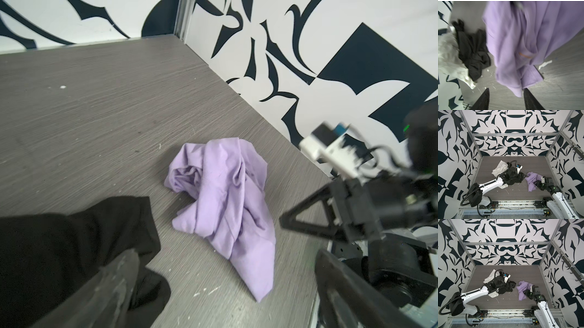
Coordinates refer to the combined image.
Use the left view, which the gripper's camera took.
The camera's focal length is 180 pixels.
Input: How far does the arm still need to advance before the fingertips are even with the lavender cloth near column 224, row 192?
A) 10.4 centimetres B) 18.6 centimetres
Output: B)
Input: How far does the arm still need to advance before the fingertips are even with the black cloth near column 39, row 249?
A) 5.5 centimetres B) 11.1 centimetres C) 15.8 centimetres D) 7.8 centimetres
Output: D)
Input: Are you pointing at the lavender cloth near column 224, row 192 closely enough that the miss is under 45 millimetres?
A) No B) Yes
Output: A)
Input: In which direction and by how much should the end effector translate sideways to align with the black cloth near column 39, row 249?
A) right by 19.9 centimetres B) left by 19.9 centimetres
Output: B)
